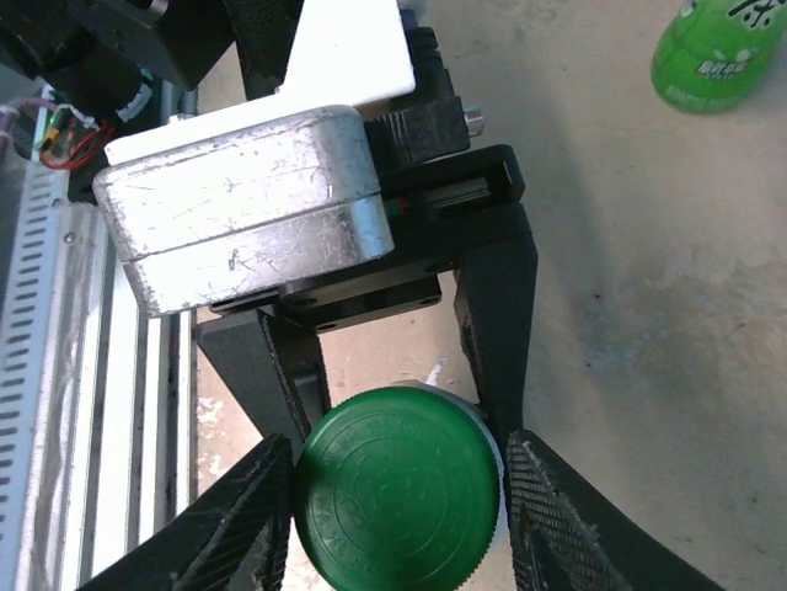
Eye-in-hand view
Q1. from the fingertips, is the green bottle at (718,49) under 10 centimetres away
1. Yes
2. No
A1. 2

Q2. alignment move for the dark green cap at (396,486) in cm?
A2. Left by 0.1 centimetres; down by 0.2 centimetres.

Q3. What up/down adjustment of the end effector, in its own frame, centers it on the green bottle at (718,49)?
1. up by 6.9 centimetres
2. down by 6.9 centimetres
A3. 1

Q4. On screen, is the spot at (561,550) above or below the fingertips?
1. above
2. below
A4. 2

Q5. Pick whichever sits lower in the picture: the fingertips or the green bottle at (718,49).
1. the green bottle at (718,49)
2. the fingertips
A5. 2

